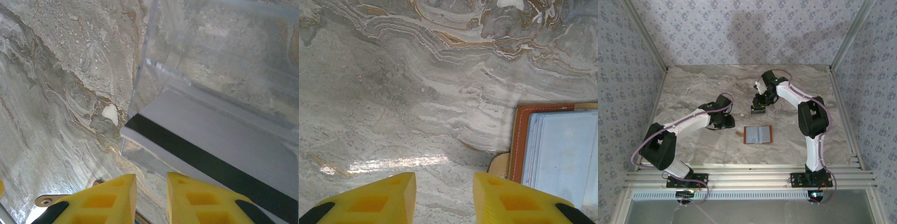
> how far to the card holder near x=562, y=153 from the fingertips
Report lengths in meters. Just the number.
0.129
